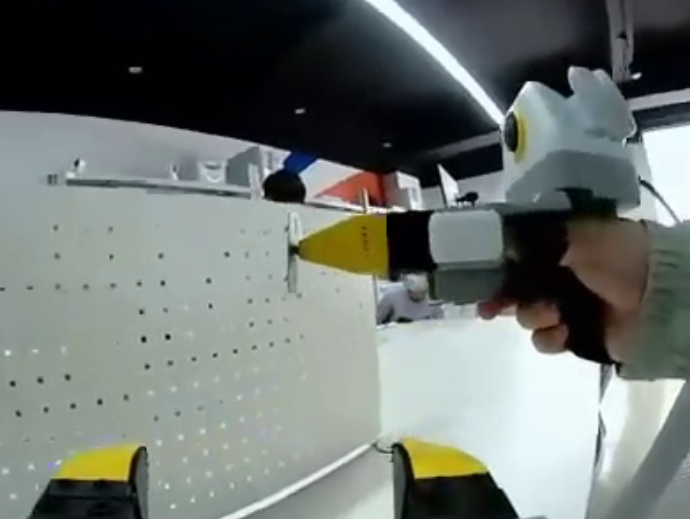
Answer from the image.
Of pixel (563,341) and pixel (352,161), which one is farther from the camera?
A: pixel (352,161)
B: pixel (563,341)
=> A
Of pixel (43,260) and pixel (207,341), which one is farther from the camera?
A: pixel (43,260)
B: pixel (207,341)
=> B
Of pixel (170,502) and pixel (108,120), which one is farther from the camera?
A: pixel (170,502)
B: pixel (108,120)
=> B
